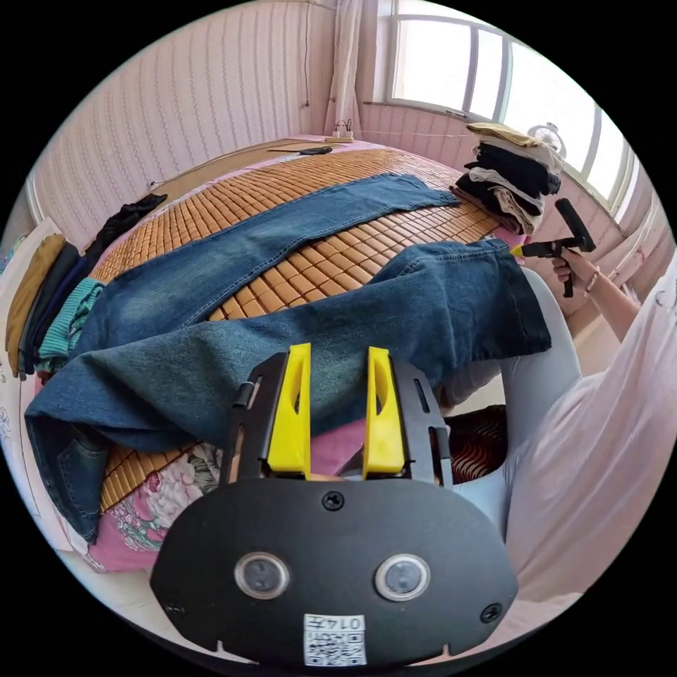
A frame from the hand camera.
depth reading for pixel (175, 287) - 9.5 inches
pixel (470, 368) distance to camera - 19.1 inches
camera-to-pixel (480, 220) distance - 15.2 inches
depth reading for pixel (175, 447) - 5.6 inches
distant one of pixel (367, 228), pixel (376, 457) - pixel (367, 228)
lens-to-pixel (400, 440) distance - 2.7 inches
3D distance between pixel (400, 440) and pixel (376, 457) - 0.5 inches
